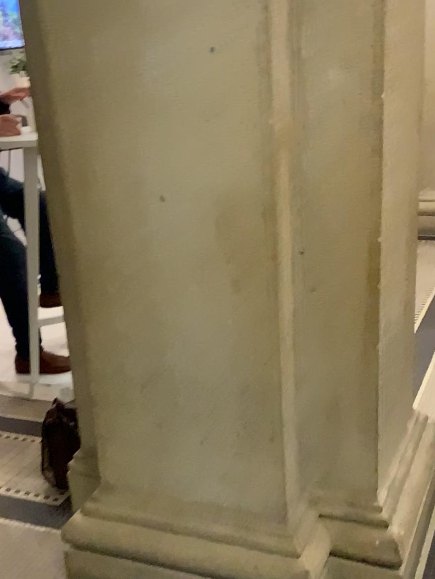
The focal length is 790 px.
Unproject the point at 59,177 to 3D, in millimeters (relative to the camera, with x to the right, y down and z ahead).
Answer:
(-390, -275, 1965)

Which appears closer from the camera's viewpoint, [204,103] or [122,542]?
[204,103]

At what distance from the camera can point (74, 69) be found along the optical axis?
1797 mm

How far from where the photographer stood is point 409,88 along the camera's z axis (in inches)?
77.6

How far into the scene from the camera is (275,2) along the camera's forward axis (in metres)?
1.63

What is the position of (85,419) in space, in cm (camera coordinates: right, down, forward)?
(-36, 36, 214)

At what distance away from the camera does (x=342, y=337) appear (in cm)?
193

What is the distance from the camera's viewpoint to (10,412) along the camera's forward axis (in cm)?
329

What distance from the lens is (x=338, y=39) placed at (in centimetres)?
174

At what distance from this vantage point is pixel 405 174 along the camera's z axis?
2068 mm

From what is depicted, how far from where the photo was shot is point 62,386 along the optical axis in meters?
3.45

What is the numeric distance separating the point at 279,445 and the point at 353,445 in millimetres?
232

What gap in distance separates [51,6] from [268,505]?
4.17 feet

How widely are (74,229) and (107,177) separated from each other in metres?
0.18

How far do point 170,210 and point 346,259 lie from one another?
42cm

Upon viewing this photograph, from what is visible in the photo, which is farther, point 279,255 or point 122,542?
point 122,542

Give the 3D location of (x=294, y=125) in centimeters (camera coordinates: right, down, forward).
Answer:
(17, -37, 182)

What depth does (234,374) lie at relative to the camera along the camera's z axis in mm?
1883

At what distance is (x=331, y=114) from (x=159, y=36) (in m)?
0.41

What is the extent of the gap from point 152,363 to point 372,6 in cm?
95
